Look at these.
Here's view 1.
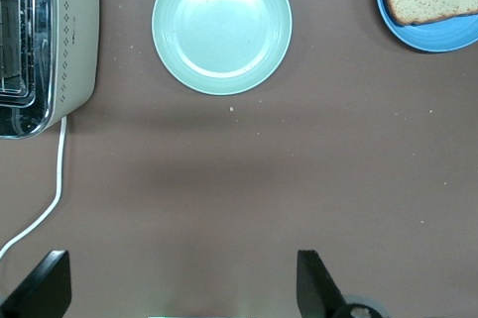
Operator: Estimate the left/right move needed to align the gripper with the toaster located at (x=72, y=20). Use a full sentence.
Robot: The side offset from the fingertips to the toaster located at (x=72, y=20) works out to 14.9 cm left.
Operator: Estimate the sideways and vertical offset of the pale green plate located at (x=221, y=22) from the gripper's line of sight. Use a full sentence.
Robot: Before approaching the pale green plate located at (x=221, y=22), the arm must first move 2.7 cm right and 16.0 cm up.
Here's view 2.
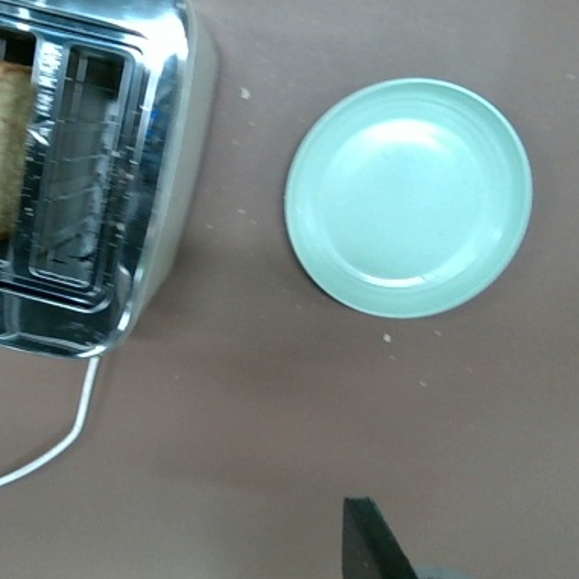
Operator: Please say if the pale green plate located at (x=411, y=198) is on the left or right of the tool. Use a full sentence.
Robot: Compared with the jaws, the pale green plate located at (x=411, y=198) is off to the right.
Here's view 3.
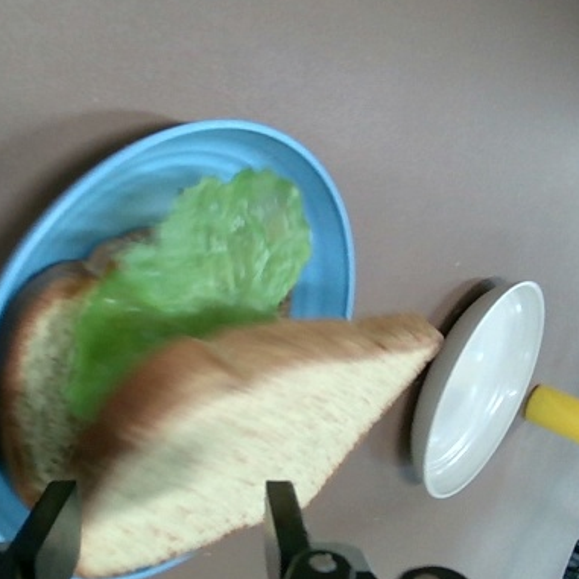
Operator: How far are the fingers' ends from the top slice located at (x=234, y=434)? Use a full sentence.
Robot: The distance from the fingertips to the top slice located at (x=234, y=434) is 3.1 cm.
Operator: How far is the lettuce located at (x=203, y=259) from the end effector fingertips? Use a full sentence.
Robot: Right now, the lettuce located at (x=203, y=259) is 8.8 cm from the gripper tips.
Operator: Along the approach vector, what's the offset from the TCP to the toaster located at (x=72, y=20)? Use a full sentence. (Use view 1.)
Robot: Looking down the gripper's axis, the fingertips are behind the toaster located at (x=72, y=20) by 29.3 cm.
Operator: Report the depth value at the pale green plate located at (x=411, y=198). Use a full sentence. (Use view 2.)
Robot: From where the picture was taken, the pale green plate located at (x=411, y=198) is about 50.7 cm away.
